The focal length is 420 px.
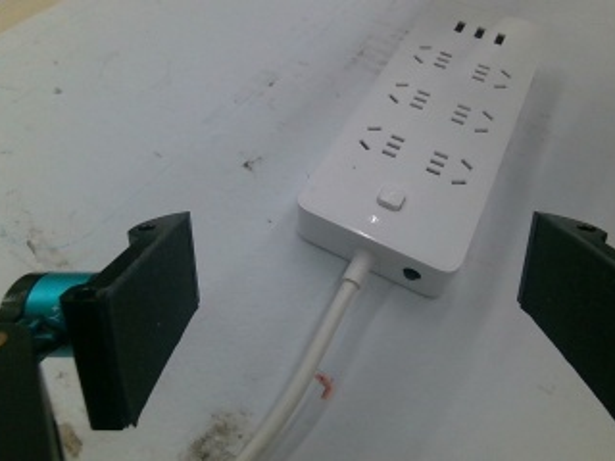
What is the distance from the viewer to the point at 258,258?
227mm

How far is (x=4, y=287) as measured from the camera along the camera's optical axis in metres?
0.220

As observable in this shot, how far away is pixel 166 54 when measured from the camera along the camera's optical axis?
1.042 ft

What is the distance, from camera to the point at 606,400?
0.251 feet

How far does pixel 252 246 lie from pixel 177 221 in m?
0.135

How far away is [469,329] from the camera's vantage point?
204mm

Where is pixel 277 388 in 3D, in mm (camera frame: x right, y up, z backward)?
(-14, -73, -191)

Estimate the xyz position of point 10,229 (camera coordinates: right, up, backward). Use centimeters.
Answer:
(-16.7, 0.0, -23.8)

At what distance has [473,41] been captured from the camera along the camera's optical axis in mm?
276

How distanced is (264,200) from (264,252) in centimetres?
3.4

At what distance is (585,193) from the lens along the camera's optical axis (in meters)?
0.247

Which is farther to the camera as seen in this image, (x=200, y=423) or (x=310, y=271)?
(x=310, y=271)

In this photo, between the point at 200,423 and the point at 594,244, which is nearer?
the point at 594,244

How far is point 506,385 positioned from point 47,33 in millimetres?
401

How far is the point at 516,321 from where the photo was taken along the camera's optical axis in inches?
8.10

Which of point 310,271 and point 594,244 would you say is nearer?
point 594,244

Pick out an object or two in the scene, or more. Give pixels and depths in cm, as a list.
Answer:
- strip [427,135]: 23.2 cm

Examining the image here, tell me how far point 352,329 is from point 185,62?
233mm
